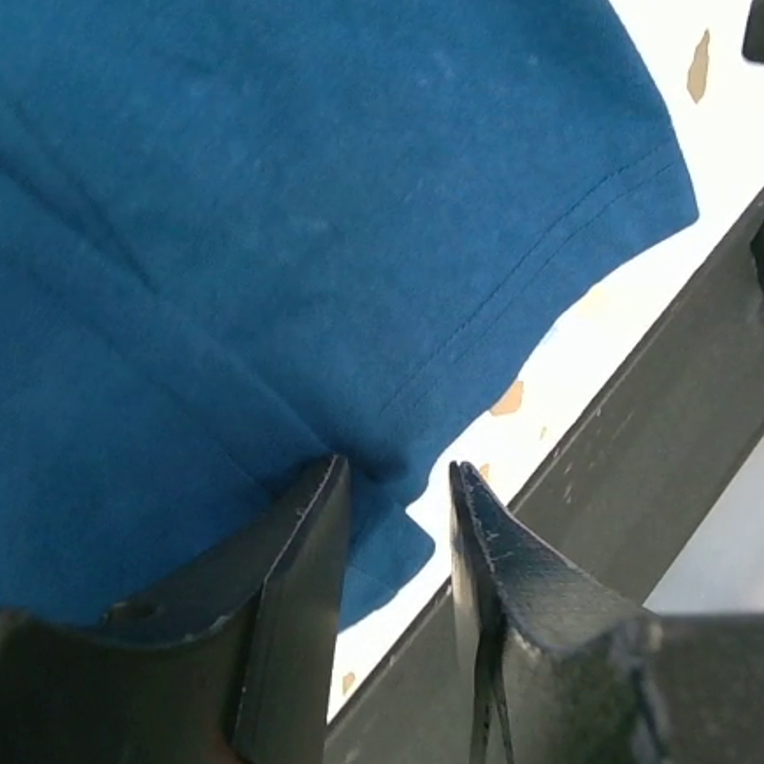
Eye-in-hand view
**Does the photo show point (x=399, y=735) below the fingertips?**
yes

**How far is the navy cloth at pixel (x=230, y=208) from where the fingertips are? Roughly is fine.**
6cm

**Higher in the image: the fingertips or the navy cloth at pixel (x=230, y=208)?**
the navy cloth at pixel (x=230, y=208)

